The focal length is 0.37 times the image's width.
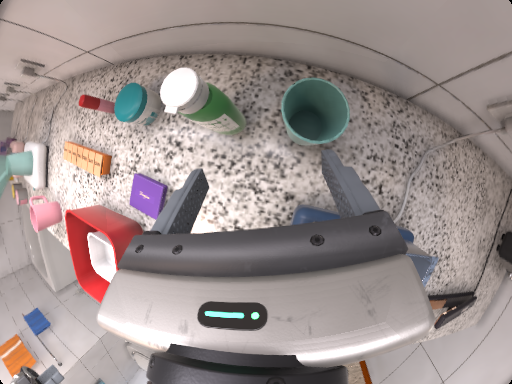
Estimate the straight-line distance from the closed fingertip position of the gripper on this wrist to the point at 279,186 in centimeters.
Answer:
12.6

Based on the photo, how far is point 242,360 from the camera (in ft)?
0.095

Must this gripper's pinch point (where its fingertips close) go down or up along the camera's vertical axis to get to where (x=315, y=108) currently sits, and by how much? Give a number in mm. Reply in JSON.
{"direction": "up", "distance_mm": 93}

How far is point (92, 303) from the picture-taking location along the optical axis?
1.140 m

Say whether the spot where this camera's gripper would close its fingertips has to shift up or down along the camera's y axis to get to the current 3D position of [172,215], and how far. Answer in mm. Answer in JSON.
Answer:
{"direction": "down", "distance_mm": 32}

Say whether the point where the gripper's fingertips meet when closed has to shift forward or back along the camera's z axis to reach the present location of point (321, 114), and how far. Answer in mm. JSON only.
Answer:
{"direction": "forward", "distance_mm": 81}

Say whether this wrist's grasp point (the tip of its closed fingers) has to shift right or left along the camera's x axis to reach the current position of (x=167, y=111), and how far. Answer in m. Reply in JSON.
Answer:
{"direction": "left", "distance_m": 0.073}

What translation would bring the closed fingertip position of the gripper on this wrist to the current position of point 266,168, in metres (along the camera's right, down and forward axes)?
(0.010, -0.015, 0.121)

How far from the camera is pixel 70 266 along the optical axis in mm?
1204

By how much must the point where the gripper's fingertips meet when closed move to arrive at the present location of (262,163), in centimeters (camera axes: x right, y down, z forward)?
(0.5, -2.3, 12.1)

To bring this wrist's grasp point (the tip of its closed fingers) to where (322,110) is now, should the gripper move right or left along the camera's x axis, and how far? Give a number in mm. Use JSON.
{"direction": "right", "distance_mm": 81}

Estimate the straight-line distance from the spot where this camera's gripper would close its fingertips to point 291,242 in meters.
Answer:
0.098

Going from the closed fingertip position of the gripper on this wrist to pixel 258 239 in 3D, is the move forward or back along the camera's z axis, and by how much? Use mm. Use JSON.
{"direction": "back", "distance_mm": 88}

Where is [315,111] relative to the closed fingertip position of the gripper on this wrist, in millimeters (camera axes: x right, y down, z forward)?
(77, -93, 88)

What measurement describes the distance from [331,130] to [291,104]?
5.6cm

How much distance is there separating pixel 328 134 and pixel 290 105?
0.056 m

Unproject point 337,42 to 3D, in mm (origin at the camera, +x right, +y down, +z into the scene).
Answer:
(98, -179, 165)

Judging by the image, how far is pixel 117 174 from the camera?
1.019 feet

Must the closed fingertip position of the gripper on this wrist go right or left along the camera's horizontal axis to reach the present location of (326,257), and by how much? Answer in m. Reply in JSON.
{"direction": "right", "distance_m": 0.016}

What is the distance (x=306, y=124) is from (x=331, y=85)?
96mm
